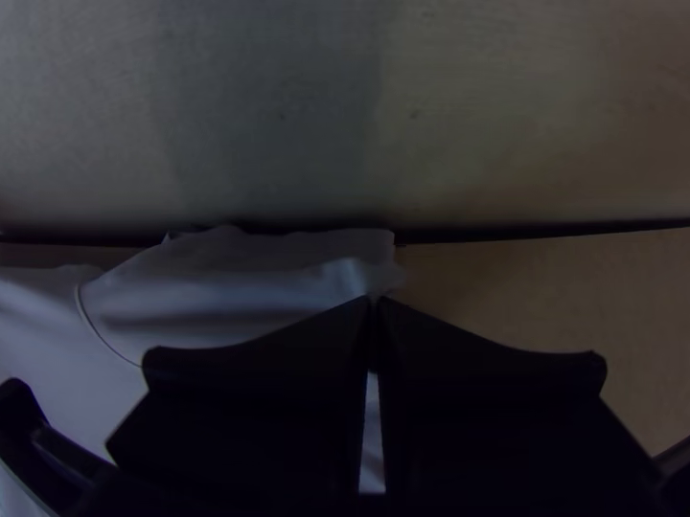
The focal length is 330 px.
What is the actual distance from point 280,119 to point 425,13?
0.07 meters

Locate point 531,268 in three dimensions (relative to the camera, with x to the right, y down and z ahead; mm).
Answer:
(110, 9, 174)

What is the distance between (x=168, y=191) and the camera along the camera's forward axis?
181 mm

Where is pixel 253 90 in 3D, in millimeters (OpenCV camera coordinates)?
(-36, -63, 111)

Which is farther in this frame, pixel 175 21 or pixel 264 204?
pixel 264 204

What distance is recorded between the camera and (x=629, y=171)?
134 millimetres

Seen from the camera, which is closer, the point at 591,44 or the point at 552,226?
the point at 591,44

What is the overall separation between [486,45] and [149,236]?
10.47 inches

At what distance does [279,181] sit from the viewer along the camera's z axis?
167 millimetres

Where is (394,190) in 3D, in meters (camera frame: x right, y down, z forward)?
(0.026, -0.036, 0.170)

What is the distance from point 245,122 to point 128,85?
0.06 m

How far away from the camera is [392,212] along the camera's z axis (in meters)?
0.19

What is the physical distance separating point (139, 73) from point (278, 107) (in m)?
0.06

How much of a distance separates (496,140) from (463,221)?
2.91 inches

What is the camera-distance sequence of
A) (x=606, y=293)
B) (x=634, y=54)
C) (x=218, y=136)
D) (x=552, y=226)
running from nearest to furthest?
1. (x=634, y=54)
2. (x=218, y=136)
3. (x=606, y=293)
4. (x=552, y=226)

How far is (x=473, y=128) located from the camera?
0.12 meters

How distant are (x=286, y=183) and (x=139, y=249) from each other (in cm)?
13.9

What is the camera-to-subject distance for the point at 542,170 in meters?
0.14

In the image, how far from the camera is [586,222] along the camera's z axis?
0.620 ft

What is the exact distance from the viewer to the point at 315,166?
15.5 cm

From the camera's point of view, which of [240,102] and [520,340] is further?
[520,340]

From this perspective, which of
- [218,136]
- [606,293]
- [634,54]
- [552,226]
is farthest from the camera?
[552,226]

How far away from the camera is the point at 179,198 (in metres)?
0.19
